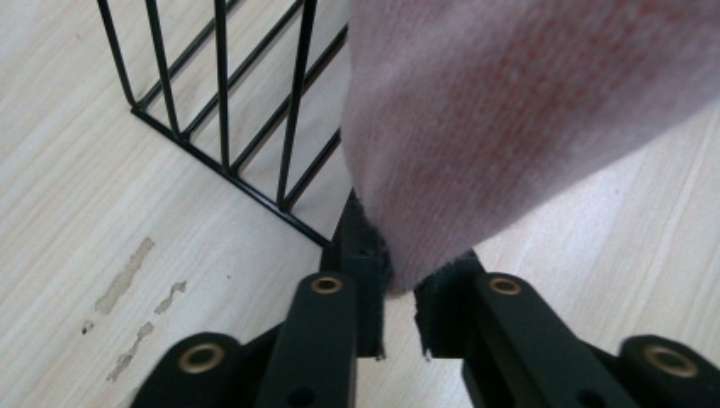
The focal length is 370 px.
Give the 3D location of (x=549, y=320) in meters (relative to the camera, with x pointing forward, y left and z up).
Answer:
(0.063, -0.032, -0.020)

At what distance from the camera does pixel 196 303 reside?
17.2cm

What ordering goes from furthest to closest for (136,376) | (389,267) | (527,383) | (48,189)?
(48,189) > (136,376) > (389,267) > (527,383)

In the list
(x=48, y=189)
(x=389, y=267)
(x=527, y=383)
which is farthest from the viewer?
(x=48, y=189)

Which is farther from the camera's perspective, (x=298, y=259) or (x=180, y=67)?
(x=180, y=67)

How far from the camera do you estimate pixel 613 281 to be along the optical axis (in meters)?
0.172

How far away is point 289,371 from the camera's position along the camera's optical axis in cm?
5.2

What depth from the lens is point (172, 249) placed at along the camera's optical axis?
178 mm

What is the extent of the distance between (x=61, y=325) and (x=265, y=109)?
14.1cm

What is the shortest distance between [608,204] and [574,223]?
20 millimetres

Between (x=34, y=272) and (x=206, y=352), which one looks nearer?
(x=206, y=352)

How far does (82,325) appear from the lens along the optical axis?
0.559 feet

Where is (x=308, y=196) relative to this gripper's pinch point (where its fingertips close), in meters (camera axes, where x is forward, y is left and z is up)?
(0.069, 0.035, 0.011)

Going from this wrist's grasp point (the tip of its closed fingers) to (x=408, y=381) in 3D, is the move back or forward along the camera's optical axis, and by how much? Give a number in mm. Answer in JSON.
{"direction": "forward", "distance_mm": 50}

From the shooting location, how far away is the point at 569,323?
0.168m

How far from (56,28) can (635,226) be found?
0.327 metres

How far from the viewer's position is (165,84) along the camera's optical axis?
16.3 centimetres

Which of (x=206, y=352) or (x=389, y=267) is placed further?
(x=389, y=267)

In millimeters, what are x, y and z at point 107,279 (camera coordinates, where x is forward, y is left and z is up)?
(175, 121, -36)

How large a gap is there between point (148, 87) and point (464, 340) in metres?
0.203

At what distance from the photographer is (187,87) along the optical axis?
19.8 cm

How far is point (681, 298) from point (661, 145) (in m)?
0.076

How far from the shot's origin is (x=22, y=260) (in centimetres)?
17.8

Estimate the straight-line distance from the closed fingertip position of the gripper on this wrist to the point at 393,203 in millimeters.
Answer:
33

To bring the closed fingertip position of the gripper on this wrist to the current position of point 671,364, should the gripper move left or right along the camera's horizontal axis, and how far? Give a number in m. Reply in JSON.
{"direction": "right", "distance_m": 0.037}

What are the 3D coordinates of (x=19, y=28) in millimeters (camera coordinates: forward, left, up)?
(208, 193, 100)

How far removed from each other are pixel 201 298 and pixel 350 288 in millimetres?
126
